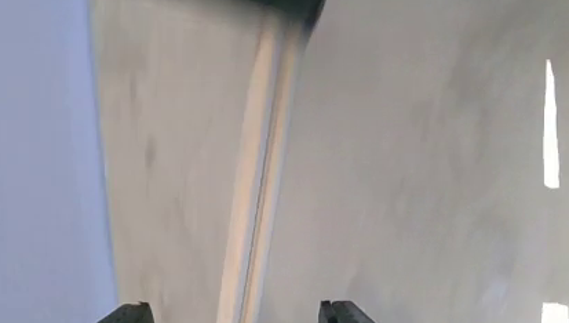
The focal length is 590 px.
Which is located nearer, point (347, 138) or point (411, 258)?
point (411, 258)

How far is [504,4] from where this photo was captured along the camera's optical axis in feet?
0.909

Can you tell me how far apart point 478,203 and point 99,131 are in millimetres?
349

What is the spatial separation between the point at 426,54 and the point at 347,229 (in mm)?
106

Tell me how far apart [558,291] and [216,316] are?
0.794 feet

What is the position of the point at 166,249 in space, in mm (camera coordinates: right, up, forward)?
(-94, -70, 463)

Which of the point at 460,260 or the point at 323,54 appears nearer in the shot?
the point at 460,260

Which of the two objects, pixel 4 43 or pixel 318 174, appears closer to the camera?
pixel 318 174

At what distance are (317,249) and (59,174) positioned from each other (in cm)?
26.4

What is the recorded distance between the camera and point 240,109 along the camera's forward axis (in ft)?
1.301

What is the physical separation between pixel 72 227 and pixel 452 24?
36.7 cm

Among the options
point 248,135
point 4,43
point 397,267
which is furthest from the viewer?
point 4,43

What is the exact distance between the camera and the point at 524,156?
0.895 ft

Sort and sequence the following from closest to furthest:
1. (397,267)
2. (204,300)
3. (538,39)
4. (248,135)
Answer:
(538,39) → (397,267) → (248,135) → (204,300)

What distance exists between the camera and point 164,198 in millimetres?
459

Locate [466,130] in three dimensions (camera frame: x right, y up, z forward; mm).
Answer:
(88, 14, 291)

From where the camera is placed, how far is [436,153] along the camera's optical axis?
11.88 inches

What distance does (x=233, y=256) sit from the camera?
0.406 metres

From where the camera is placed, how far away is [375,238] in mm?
329

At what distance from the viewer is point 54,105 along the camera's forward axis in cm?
50.8

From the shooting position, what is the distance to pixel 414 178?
31.1 centimetres

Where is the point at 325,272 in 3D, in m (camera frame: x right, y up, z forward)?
(0.025, -0.067, 0.354)

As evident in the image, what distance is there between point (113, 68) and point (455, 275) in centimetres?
33.1
